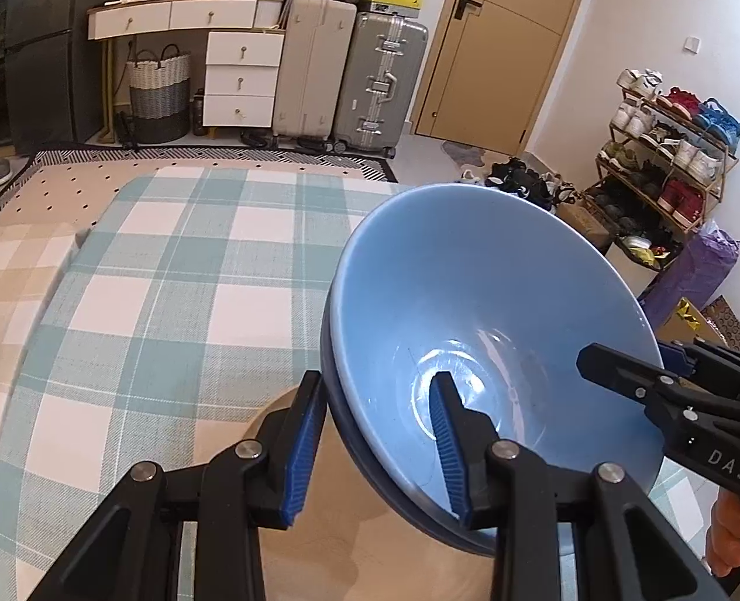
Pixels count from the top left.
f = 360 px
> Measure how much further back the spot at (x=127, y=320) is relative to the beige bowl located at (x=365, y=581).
115 mm
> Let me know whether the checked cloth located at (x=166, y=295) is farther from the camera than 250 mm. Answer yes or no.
yes
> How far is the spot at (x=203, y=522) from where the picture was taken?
59 mm
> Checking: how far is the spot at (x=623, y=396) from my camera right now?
171 mm
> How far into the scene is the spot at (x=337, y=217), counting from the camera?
592 mm
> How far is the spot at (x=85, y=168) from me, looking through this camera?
1475 mm
